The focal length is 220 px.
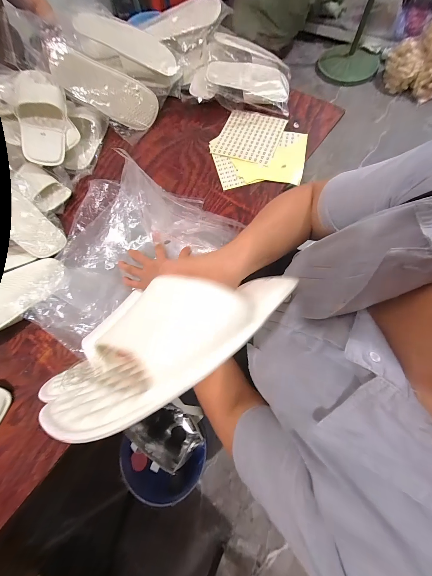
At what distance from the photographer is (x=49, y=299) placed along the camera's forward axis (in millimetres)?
423

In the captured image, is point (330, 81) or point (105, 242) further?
point (330, 81)

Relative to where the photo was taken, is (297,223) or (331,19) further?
(331,19)

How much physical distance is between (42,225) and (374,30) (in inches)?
102.56

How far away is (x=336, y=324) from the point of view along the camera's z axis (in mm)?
205

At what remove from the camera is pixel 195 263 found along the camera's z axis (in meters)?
0.22

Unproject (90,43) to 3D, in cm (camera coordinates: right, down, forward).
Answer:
(-32.2, -63.0, 55.9)

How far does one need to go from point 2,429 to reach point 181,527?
0.82 metres

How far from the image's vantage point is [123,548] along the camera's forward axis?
27.73 inches

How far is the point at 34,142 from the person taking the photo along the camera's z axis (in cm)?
51.0

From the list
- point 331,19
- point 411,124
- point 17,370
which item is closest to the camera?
point 17,370

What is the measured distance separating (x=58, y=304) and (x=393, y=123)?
7.471 feet

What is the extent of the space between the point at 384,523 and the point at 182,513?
1.09 meters

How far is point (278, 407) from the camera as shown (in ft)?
0.79

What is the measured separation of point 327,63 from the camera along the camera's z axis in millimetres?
1678

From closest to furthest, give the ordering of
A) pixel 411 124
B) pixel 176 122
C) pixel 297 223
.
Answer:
pixel 297 223 → pixel 176 122 → pixel 411 124

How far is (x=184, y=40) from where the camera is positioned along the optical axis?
0.61 meters

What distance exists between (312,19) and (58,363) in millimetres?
2709

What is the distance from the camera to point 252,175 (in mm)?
539

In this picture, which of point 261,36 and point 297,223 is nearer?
point 297,223

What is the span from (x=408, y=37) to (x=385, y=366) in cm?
250.8

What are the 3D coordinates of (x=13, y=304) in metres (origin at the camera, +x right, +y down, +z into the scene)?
(-0.390, 0.033, 0.417)

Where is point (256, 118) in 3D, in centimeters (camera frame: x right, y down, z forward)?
(11.4, -47.4, 60.8)
